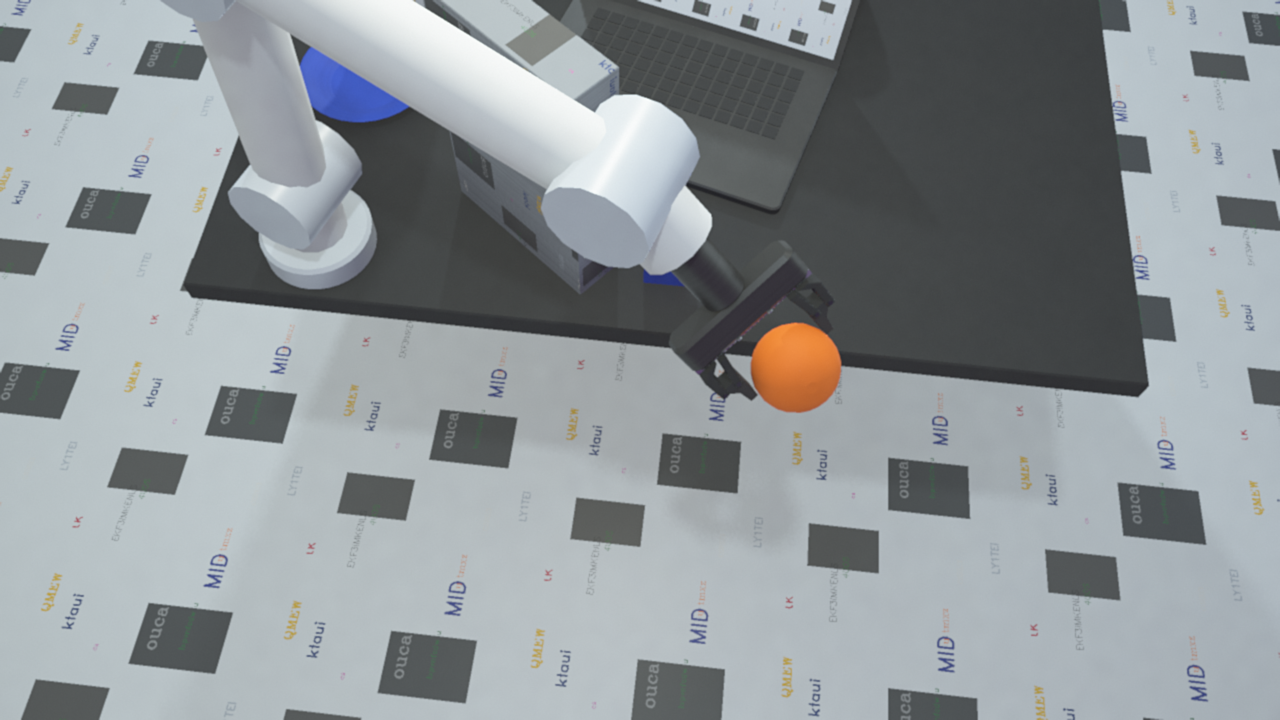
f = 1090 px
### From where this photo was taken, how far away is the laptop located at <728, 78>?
1.27 m

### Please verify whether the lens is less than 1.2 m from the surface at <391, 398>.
No

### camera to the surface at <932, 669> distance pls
1.69 m

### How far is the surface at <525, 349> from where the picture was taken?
1.94 m

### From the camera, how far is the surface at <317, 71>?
1.26 m

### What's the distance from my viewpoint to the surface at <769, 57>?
1.28 m

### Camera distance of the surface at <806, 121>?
1.24 m

